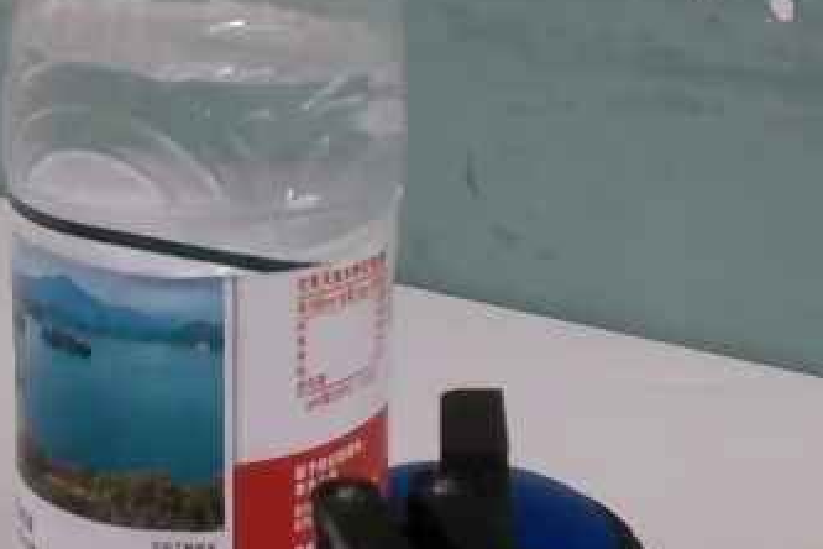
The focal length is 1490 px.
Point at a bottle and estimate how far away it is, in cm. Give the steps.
Location: (201, 100)
Edge pixels: (8, 180), (399, 180)
Apparent size = 399 - 8 = 391 px
Actual size ≈ 6.0 cm
Depth = focal length * actual size / apparent size = 1490 * 6.0 / 391 = 22.9 cm
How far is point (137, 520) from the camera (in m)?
0.227
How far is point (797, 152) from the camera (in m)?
0.498
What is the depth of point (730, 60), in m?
0.500
